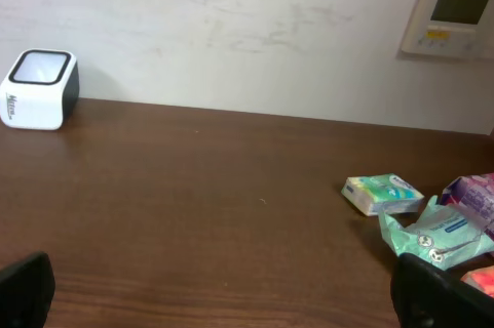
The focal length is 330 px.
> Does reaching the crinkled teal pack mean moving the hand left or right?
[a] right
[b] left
a
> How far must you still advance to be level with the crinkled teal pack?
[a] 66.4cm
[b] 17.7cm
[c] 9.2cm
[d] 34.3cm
b
